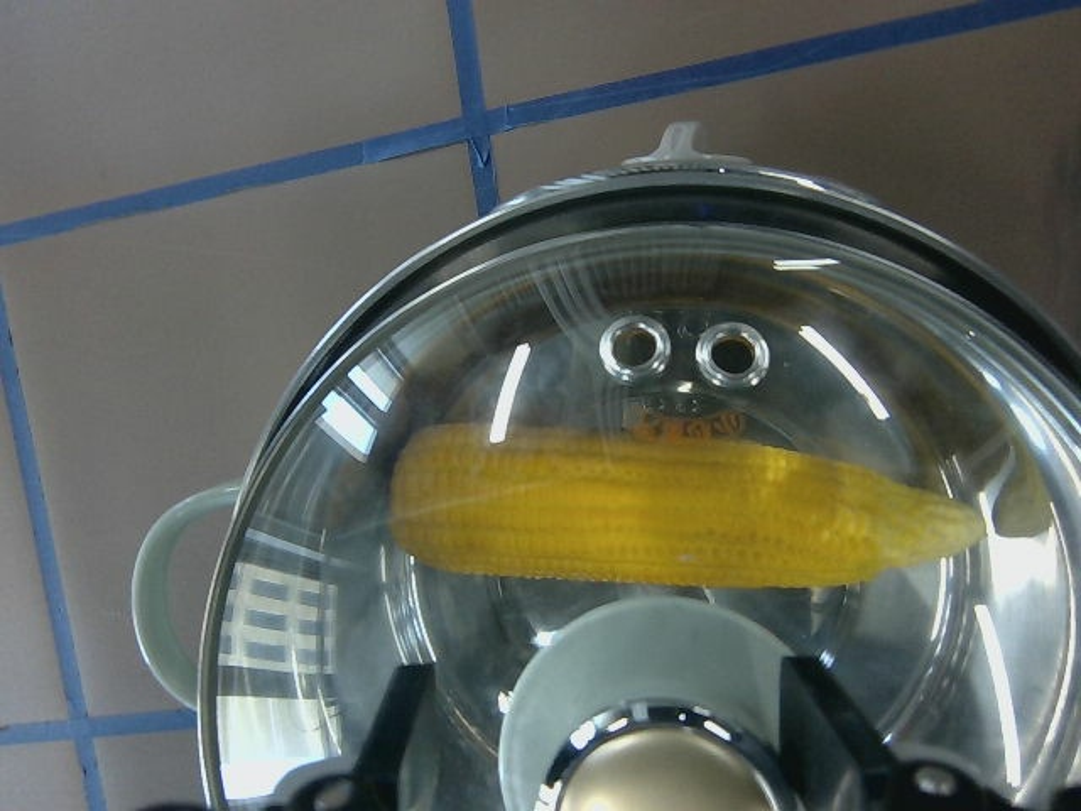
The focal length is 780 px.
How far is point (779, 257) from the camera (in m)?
0.190
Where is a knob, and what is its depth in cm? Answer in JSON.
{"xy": [659, 776], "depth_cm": 13.6}
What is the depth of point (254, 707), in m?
0.214
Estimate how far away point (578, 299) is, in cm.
21.8
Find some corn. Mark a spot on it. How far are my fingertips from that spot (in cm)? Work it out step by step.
Where the fingertips would meet: at (603, 694), depth ≈ 16.0 cm
Corn: at (678, 507), depth ≈ 22.7 cm
Ahead = object depth − fingertip depth = 22.7 − 16.0 = 6.7 cm
Right of the fingertips ≈ 2.6 cm
Down from the fingertips ≈ -2.9 cm
Distance = √(ahead² + right² + down²) = √(6.7² + 2.6² + (-2.9)²) = 7.7 cm
